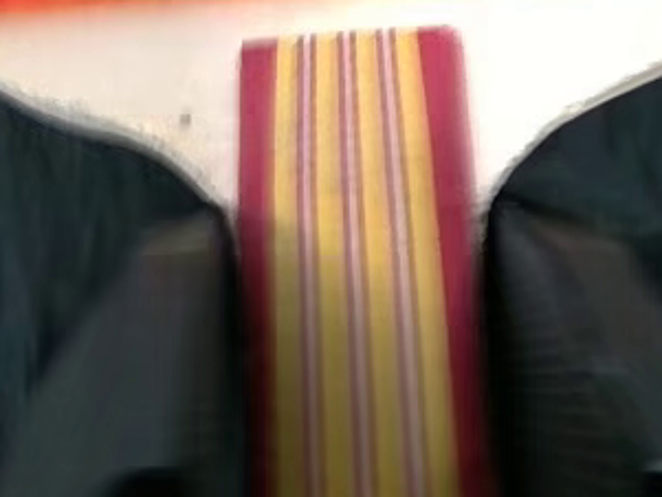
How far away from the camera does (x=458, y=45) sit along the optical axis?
9.4cm

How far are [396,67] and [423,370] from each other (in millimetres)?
32

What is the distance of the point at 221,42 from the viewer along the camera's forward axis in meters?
0.097

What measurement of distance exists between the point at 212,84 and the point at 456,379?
4.2 cm

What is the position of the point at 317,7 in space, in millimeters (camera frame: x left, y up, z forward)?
(1, 28, 97)

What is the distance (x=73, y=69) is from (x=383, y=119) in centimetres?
3.8

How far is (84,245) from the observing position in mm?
96

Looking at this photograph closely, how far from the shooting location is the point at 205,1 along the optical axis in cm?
9.9

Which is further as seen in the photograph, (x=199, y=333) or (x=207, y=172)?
(x=207, y=172)

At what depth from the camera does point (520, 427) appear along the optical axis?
7.6 centimetres

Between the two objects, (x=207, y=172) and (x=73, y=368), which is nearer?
(x=73, y=368)

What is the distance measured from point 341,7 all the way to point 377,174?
2.3cm

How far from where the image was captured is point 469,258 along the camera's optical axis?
0.278 feet

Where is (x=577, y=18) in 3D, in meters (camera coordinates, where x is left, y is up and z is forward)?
(-0.027, 0.026, 0.097)

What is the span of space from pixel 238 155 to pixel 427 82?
21 millimetres

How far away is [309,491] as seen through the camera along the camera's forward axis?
0.261ft

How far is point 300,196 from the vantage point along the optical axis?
0.284 feet

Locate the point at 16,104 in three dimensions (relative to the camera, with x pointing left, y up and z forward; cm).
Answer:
(3.8, 1.7, 10.1)

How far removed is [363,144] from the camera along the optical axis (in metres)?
0.088

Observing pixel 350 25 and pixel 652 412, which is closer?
pixel 652 412
